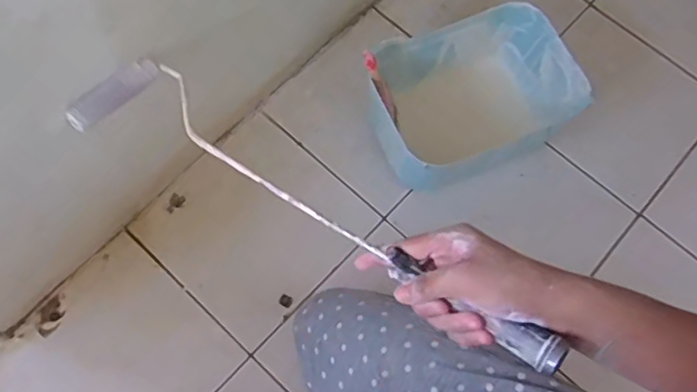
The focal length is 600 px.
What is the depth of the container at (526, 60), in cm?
95.1
